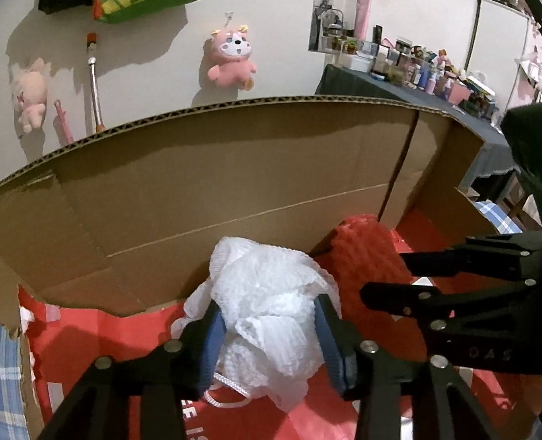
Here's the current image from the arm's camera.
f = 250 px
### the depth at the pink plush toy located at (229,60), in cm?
Depth: 69.5 cm.

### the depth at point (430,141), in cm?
Depth: 16.5 cm.

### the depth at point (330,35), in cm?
Depth: 80.8 cm.

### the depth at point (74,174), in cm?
Depth: 7.8 cm.

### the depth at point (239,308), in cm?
Depth: 10.3 cm.

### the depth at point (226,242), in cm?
Depth: 14.0 cm.

